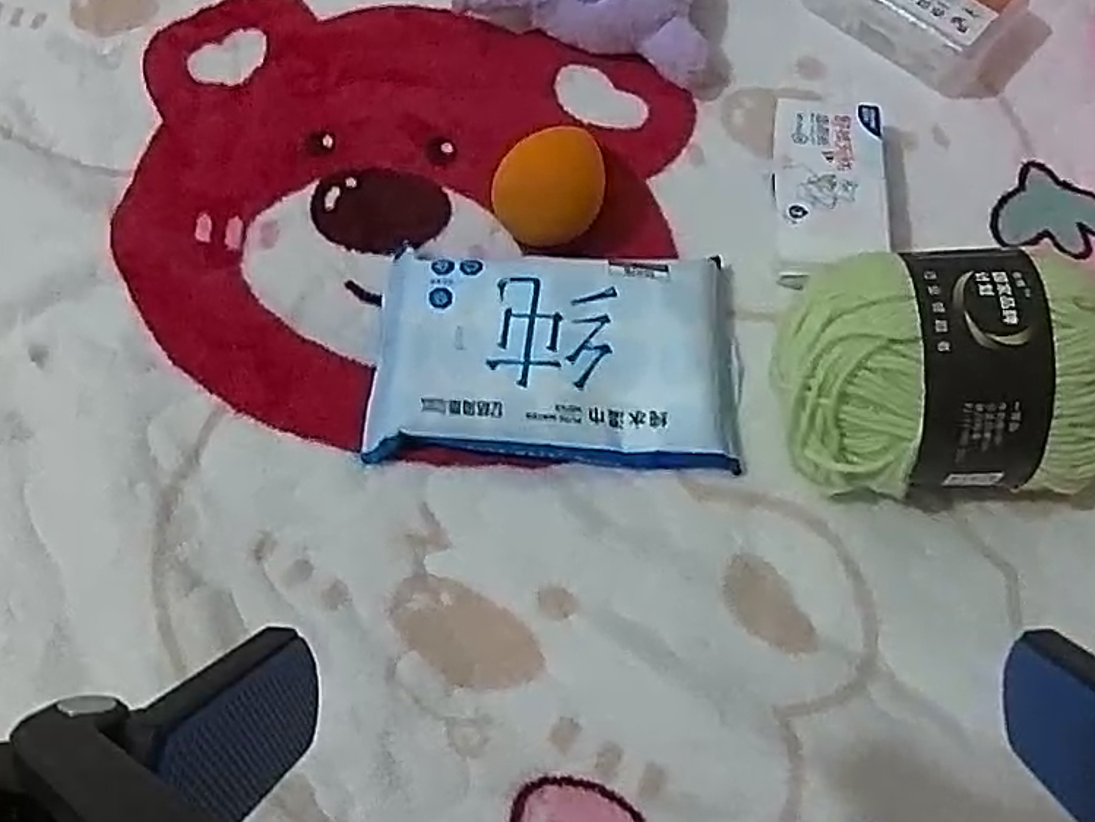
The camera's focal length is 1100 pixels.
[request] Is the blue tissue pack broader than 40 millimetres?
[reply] Yes
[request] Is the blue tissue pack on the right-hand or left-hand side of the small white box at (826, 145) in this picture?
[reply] left
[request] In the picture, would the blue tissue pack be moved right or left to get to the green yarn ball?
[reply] right
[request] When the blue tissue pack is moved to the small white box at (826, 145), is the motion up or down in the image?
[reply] up
